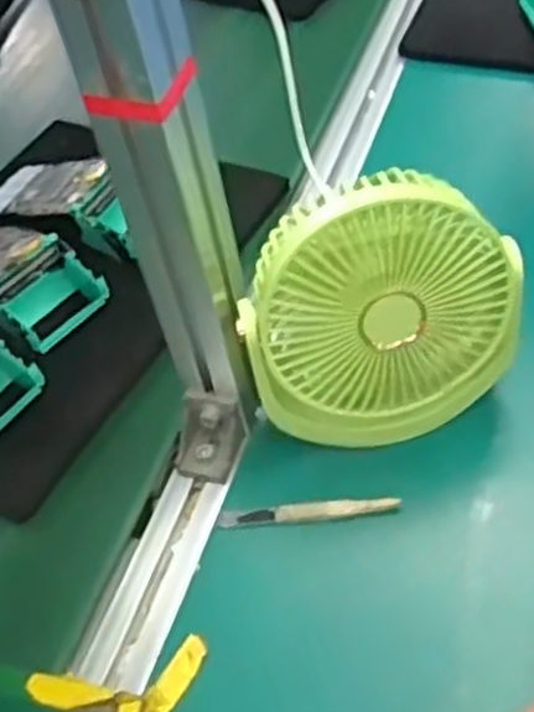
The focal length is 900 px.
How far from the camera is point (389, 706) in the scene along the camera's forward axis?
512mm

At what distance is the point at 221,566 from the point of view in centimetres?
53.8

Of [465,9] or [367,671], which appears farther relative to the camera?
[465,9]

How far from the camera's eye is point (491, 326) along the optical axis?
531 millimetres

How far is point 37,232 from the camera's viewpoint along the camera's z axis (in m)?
0.69

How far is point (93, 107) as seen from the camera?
41.8 centimetres

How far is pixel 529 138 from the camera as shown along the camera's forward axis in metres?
0.80

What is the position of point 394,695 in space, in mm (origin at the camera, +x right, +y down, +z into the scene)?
(74, 197, 515)

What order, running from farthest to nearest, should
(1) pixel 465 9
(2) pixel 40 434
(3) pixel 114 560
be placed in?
1. (1) pixel 465 9
2. (2) pixel 40 434
3. (3) pixel 114 560

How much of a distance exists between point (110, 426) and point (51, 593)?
0.397 ft

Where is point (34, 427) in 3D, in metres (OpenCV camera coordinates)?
(-0.156, 0.049, 0.618)

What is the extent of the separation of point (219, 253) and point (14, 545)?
0.758 ft

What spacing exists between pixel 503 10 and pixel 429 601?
1.966 ft

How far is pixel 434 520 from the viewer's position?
1.802 feet

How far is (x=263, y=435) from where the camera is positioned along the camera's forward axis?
59.2 cm

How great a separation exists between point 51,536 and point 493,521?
0.28m

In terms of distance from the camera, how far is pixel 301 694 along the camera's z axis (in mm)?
509

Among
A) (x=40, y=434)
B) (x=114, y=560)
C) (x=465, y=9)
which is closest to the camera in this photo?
(x=114, y=560)

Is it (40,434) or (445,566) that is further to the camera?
(40,434)

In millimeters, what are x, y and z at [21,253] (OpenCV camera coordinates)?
(-179, -75, 675)

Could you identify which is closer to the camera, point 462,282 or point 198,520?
point 462,282

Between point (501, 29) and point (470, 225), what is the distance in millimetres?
449

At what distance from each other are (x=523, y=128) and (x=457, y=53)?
11.3 cm
